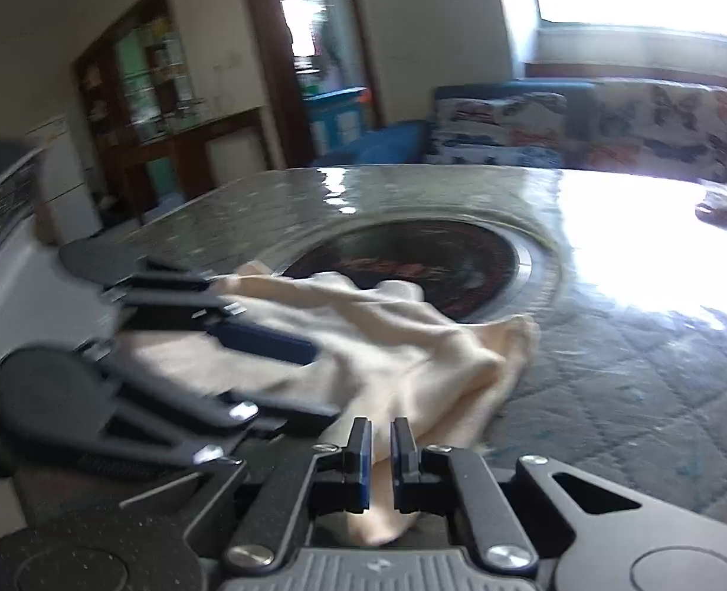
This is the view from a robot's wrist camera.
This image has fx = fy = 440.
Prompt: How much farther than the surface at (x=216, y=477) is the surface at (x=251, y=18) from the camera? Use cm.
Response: 230 centimeters

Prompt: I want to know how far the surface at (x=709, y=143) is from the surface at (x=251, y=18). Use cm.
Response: 264 centimeters

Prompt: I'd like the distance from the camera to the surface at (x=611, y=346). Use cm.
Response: 23 centimeters

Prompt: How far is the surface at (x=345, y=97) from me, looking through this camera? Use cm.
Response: 353 centimeters

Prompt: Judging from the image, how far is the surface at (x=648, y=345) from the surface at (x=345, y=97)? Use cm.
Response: 376 centimeters

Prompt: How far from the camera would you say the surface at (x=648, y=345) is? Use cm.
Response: 23 centimeters

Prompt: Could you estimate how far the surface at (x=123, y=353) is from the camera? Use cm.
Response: 15 centimeters

